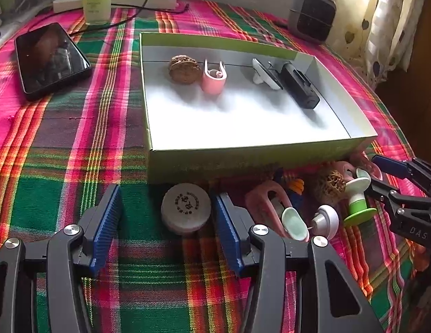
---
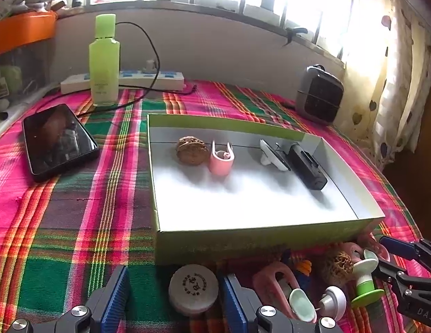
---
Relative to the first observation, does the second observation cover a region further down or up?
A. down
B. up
B
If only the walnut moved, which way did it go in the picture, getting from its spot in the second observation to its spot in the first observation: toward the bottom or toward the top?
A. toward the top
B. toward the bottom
A
